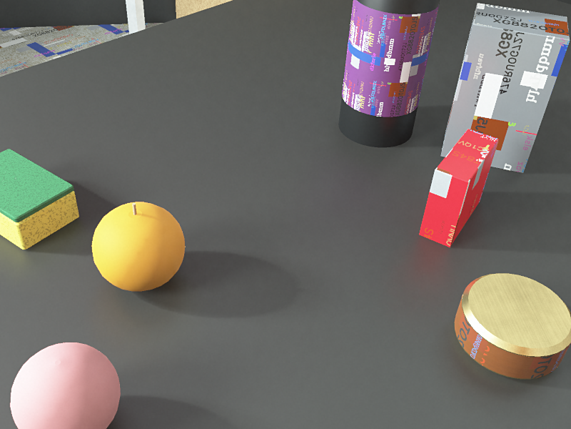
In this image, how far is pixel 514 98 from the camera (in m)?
0.644

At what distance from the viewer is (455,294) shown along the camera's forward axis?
21.33 inches

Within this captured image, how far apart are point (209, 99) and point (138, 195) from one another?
0.206 m

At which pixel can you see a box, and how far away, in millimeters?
(457, 186), 550 millimeters

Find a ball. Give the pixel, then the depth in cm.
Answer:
[66,389], 37.7 cm

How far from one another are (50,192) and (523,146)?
47.9 centimetres

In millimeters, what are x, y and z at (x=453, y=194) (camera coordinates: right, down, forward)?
(148, -18, 556)

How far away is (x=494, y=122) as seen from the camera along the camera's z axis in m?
0.666

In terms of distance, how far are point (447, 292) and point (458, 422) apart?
0.128m

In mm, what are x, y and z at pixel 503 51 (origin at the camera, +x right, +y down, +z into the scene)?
(214, -160, 619)

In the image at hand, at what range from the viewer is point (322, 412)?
0.445 meters

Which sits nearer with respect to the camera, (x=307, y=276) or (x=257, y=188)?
(x=307, y=276)

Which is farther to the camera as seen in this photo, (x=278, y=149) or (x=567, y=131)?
(x=567, y=131)

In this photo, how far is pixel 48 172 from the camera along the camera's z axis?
0.584 meters

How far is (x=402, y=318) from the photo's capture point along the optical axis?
0.518 m

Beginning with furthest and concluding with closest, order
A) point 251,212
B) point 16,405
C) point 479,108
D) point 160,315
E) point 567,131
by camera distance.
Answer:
point 567,131 → point 479,108 → point 251,212 → point 160,315 → point 16,405

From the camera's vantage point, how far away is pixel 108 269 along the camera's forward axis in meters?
0.490

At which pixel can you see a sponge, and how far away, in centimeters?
(32, 201), 55.1 centimeters

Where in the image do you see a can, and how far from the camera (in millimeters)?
(513, 325), 471 millimeters

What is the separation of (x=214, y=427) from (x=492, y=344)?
8.21 inches

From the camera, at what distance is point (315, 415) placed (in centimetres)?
44.3
